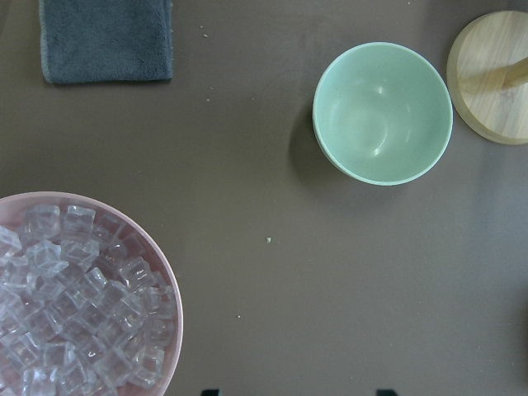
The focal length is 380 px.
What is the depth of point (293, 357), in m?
0.388
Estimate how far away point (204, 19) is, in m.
0.398
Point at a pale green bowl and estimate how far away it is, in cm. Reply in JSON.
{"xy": [384, 110], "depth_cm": 39.8}
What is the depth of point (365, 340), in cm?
39.7
